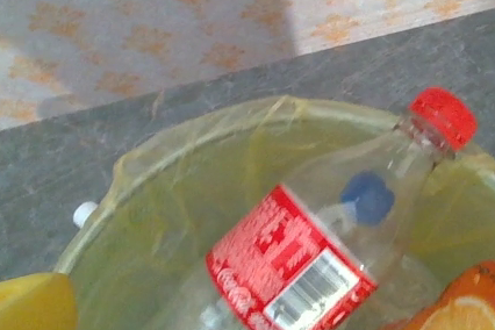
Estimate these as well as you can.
<question>Suppose the bottle near (302, 262) slid a tiny bit right within the picture. Would its on-screen distance from the cap near (435, 105) grow?</question>
<answer>no</answer>
<question>Looking from the camera, where would a wedge on the cap near (435, 105) stop it from drifting sideways into the bottle near (302, 262), right or left?</question>
<answer>left</answer>
